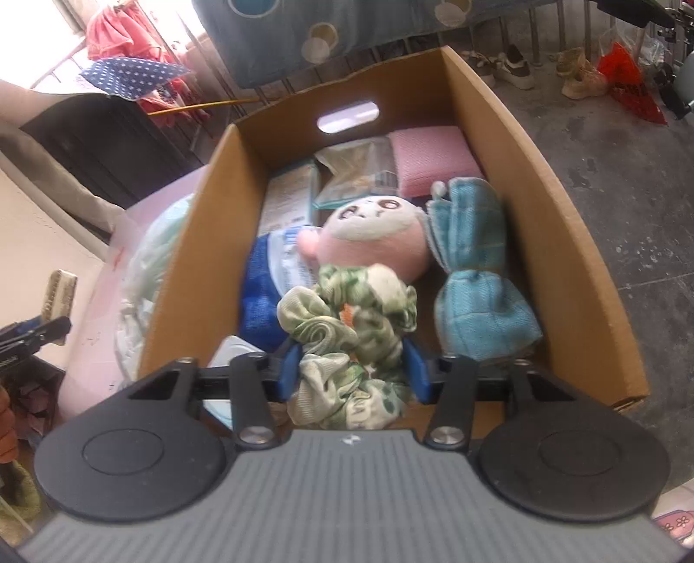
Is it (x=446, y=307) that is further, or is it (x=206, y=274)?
(x=206, y=274)

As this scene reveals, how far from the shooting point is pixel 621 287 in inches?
21.99

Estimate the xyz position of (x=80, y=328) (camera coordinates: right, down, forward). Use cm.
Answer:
(-59.8, 12.9, 53.2)

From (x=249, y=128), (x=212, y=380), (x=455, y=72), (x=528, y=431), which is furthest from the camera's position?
(x=249, y=128)

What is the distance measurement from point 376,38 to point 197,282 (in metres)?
1.28

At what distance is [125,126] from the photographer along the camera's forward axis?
747 millimetres

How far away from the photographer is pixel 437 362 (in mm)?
96

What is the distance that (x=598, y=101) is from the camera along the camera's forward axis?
0.83 meters

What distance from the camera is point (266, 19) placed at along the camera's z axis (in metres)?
1.01

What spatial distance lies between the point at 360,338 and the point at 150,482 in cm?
9.9

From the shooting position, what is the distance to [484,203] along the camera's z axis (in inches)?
9.10

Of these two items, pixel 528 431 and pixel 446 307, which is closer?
pixel 528 431

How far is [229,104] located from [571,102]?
1520mm

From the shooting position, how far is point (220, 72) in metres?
1.29

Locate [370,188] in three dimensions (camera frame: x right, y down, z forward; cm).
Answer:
(2.3, -8.5, 32.8)

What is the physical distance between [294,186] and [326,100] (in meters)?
0.12

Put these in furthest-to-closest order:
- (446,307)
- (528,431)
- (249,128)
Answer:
1. (249,128)
2. (446,307)
3. (528,431)

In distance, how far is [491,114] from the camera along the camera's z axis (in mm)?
207

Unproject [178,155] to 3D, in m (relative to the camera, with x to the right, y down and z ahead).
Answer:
(-0.598, -0.403, 0.978)

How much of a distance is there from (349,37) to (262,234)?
1.17 meters

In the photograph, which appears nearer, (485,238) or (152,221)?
(485,238)

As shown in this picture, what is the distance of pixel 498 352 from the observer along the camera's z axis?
201mm

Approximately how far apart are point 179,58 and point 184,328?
1645 mm
